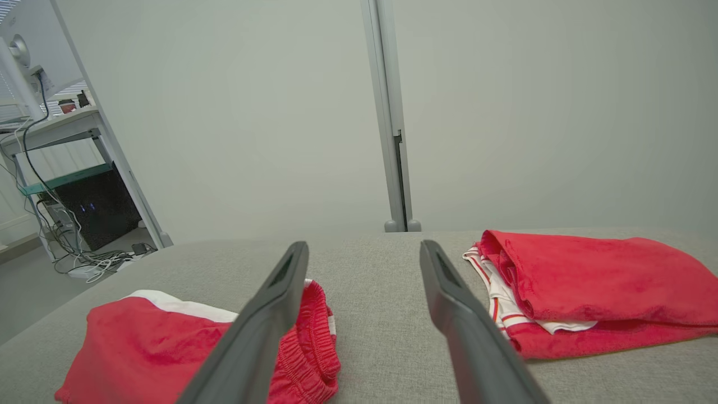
Say which is nearer to the lens: the garment seen at <169, 343> or the spot at <357, 158>.
Answer:
The garment seen at <169, 343>.
hey which is further back, the spot at <207, 320> or the spot at <169, 144>
Answer:
The spot at <169, 144>.
How far into the scene is the spot at <128, 127>, counting from the camera? (Unit: cm)
Answer:
94.4 centimeters.
How far from the garment seen at <169, 343> is the spot at <128, 127>? (Unit: cm)
Answer:
103.2 centimeters.
Between the spot at <111, 132> and the spot at <100, 375>, which is further from where the shot was taken?
Answer:
The spot at <111, 132>.
